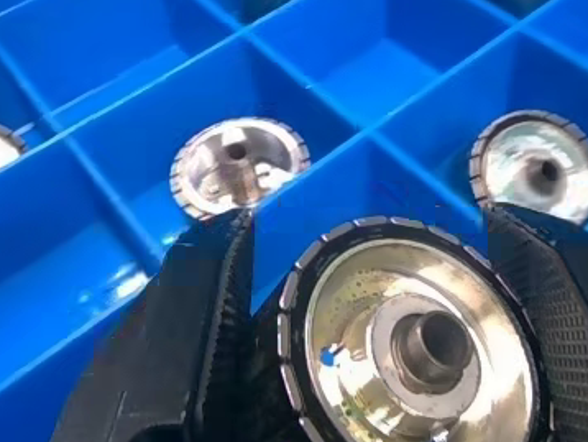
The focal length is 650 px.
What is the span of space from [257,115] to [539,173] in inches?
3.27

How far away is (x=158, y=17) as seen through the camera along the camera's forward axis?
20.6 cm

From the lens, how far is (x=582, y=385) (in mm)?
70

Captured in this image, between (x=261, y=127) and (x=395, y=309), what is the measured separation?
10.2 cm

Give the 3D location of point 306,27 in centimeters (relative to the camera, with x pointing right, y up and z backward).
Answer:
(0.4, 5.9, -19.1)

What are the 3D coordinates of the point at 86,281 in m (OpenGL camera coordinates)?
(-0.056, -0.016, -0.177)

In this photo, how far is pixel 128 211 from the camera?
152mm

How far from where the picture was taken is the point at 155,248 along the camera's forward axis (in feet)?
0.490

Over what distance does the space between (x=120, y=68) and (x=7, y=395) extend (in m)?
0.121

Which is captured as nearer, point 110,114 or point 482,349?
point 482,349

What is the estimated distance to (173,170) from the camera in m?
0.170

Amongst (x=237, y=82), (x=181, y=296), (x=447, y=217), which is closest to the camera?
(x=181, y=296)

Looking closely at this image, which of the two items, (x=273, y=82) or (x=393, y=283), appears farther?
(x=273, y=82)

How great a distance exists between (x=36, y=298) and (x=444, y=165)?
11.7 cm

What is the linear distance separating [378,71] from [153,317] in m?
0.160

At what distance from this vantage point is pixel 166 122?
0.178 metres

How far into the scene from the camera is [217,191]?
170 mm

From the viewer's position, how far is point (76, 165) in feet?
0.549

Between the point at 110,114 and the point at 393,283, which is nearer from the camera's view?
the point at 393,283

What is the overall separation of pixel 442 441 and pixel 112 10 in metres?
0.166

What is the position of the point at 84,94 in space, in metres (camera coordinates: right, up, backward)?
(-0.067, 0.041, -0.204)

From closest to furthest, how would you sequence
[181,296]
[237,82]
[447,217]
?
[181,296]
[447,217]
[237,82]

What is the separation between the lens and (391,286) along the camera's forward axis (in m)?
0.086
